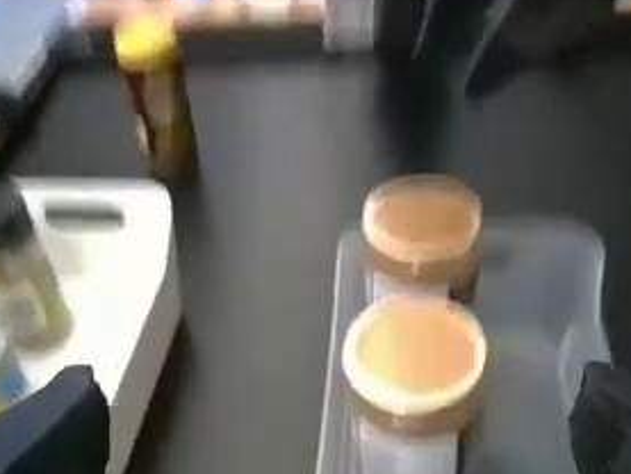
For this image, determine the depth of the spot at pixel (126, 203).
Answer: 47.0 cm.
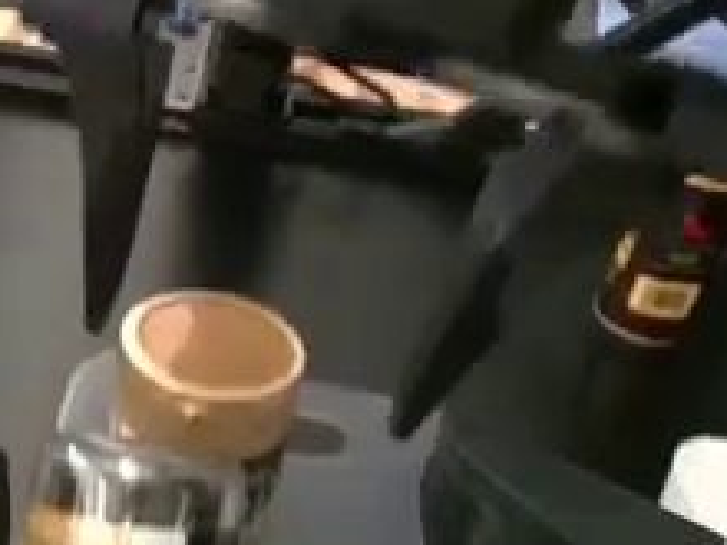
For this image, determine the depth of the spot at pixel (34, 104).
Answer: 73.4 cm.
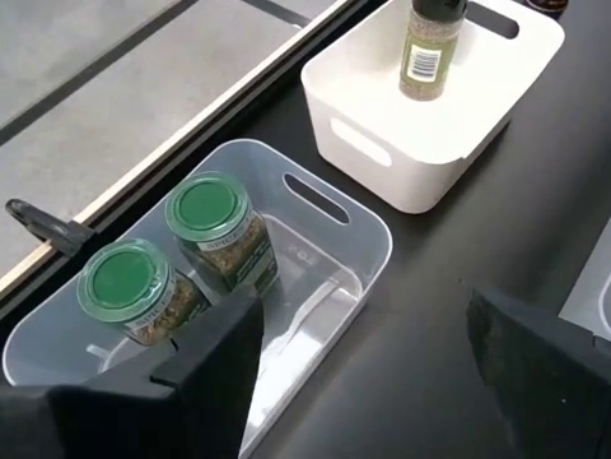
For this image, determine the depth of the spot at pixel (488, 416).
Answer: 27.2 cm.
